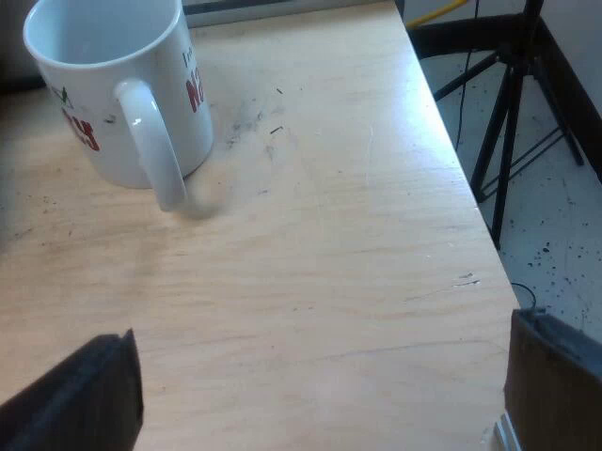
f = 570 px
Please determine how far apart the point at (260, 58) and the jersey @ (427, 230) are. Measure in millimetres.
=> No jersey in view, so I can't say.
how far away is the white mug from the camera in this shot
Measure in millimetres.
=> 288 millimeters
